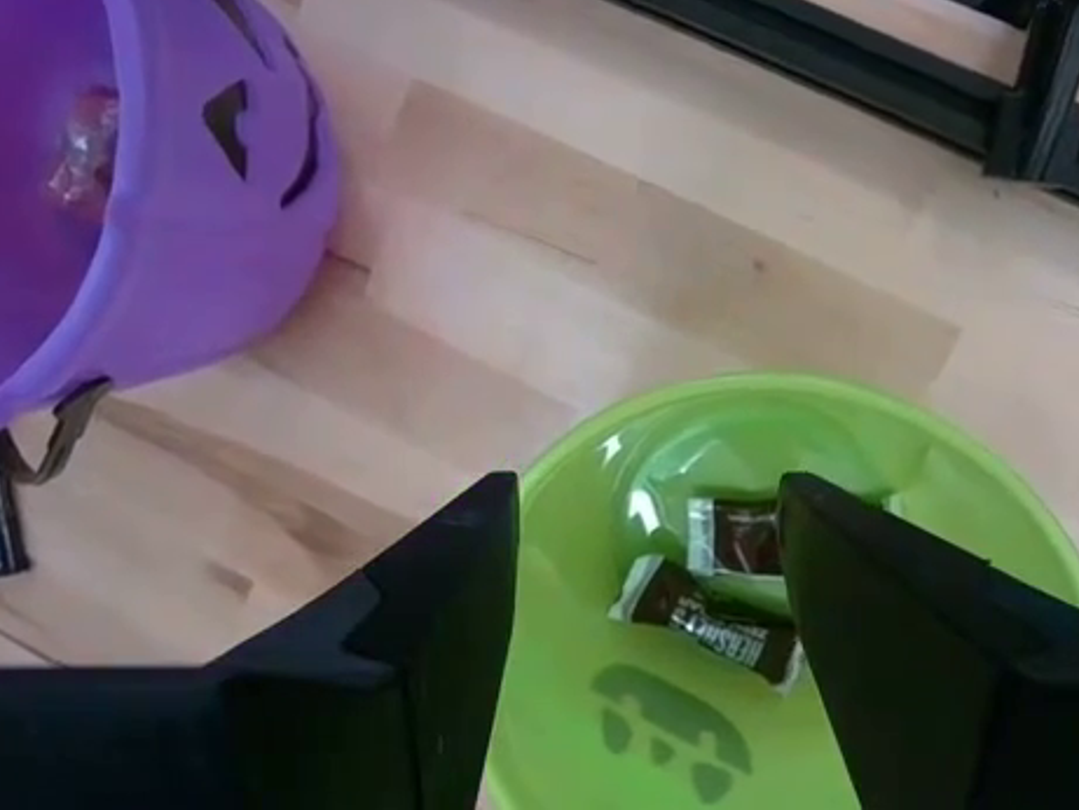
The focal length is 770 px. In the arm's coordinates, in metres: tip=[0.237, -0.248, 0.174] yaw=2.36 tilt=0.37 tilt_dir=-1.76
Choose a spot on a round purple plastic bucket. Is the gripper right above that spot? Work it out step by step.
Round purple plastic bucket: at (19, 303)
Where the gripper would land: (727, 410)
Error right in the image: about -0.261 m
Error up in the image: about 0.040 m
Image right, in the arm's axes = (cos(yaw), sin(yaw)) = (cos(2.36), sin(2.36)) = (-0.710, 0.704)
Image up, in the arm's axes = (-sin(yaw), cos(yaw)) = (-0.704, -0.710)
Move = error right * image right + error up * image up = -0.261 * (-0.710, 0.704) + 0.040 * (-0.704, -0.710) = (0.157, -0.212) m
Target = tip + move = (0.237, -0.248) + (0.157, -0.212) = (0.394, -0.460) m
Length of the move = sqrt(0.157^2 + (-0.212)^2) = 0.264 m
Lined up (within 0.02 m)? 0.264 >= 0.02, so no
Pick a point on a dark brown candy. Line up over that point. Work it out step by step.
Dark brown candy: at (663, 600)
Where the gripper would land: (727, 410)
Error right in the image: about -0.021 m
Error up in the image: about -0.068 m
Image right, in the arm's axes = (cos(yaw), sin(yaw)) = (cos(2.36), sin(2.36)) = (-0.710, 0.704)
Image up, in the arm's axes = (-sin(yaw), cos(yaw)) = (-0.704, -0.710)
Move = error right * image right + error up * image up = -0.021 * (-0.710, 0.704) + (-0.068) * (-0.704, -0.710) = (0.063, 0.033) m
Target = tip + move = (0.237, -0.248) + (0.063, 0.033) = (0.300, -0.215) m
Length of the move = sqrt(0.063^2 + 0.033^2) = 0.071 m
Lined up before moving (within 0.02 m)? 0.071 >= 0.02, so no
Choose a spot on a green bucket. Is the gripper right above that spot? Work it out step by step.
Green bucket: at (637, 726)
Where the gripper would land: (727, 410)
Error right in the image: about -0.026 m
Error up in the image: about -0.102 m
Image right, in the arm's axes = (cos(yaw), sin(yaw)) = (cos(2.36), sin(2.36)) = (-0.710, 0.704)
Image up, in the arm's axes = (-sin(yaw), cos(yaw)) = (-0.704, -0.710)
Move = error right * image right + error up * image up = -0.026 * (-0.710, 0.704) + (-0.102) * (-0.704, -0.710) = (0.090, 0.054) m
Target = tip + move = (0.237, -0.248) + (0.090, 0.054) = (0.327, -0.194) m
Length of the move = sqrt(0.090^2 + 0.054^2) = 0.105 m
Lined up (within 0.02 m)? 0.105 >= 0.02, so no
